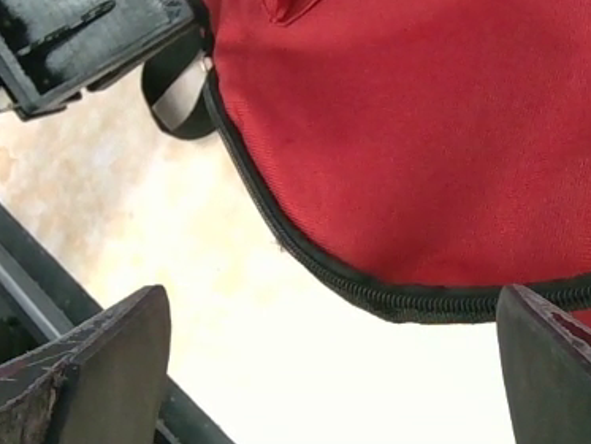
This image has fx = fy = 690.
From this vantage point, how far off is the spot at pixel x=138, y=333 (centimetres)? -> 12.6 centimetres.
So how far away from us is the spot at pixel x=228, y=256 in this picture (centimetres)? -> 43.6 centimetres.
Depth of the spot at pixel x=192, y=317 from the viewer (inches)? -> 17.6 inches.
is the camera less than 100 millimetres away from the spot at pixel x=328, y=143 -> No.
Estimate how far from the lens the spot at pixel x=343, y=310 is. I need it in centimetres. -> 37.2 centimetres.
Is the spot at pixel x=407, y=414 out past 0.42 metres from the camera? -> No.
